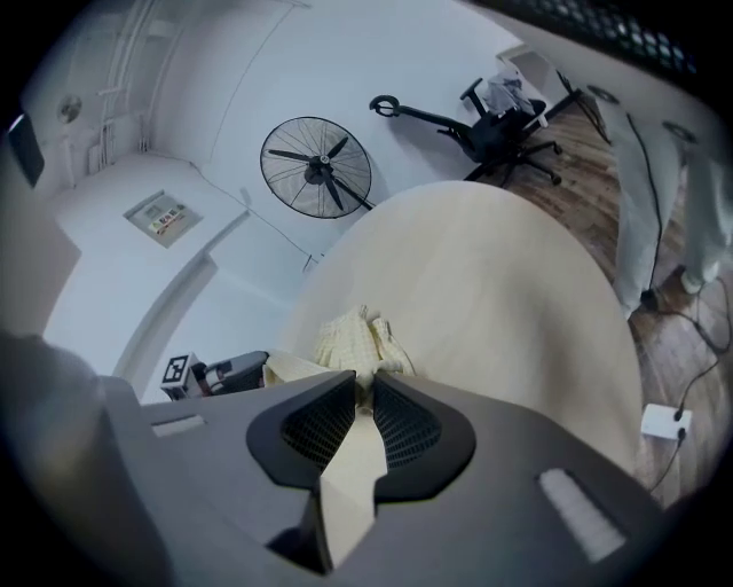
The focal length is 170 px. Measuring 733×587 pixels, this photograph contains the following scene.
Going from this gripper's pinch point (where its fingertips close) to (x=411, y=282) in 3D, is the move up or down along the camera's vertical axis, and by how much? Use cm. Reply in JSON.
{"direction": "up", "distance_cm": 5.9}

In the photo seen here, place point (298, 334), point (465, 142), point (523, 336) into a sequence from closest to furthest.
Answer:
point (523, 336)
point (298, 334)
point (465, 142)

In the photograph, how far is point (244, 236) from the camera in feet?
4.289

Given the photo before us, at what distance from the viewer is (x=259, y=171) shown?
1.221 metres

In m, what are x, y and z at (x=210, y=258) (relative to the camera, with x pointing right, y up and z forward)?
(-1.205, 0.220, 1.048)

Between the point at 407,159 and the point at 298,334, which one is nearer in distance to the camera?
the point at 298,334

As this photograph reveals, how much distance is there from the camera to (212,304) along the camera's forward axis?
97.0 cm

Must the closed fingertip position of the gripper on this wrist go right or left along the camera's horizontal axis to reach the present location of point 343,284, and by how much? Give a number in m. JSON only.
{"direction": "left", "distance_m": 0.054}

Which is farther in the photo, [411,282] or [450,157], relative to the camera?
[450,157]

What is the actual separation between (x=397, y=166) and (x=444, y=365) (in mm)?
1557

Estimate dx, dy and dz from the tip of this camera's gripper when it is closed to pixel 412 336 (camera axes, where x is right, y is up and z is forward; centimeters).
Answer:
(5.4, 0.1, 7.3)

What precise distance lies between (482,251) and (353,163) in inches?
51.18

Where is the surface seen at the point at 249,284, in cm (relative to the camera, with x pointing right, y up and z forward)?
(-94.2, 1.9, 122.0)

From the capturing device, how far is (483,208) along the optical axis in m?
0.177

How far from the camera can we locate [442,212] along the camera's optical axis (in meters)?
0.239

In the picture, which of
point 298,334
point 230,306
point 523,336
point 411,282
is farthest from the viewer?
point 230,306

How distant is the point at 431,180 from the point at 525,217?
152.1 centimetres

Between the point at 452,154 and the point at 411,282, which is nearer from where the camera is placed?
the point at 411,282

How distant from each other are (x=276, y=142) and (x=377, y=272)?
1.143 meters

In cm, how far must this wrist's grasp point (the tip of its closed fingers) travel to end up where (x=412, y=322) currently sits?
10.1

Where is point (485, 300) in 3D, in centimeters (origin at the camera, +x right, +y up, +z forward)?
(10.1, -1.2, 13.4)

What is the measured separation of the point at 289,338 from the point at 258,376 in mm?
392

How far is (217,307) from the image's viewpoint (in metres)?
0.983

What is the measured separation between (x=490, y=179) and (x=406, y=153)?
73.0 cm

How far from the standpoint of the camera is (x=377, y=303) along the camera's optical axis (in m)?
0.262

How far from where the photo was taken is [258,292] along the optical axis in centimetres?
126.4

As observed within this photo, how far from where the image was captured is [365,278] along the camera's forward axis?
1.104 ft
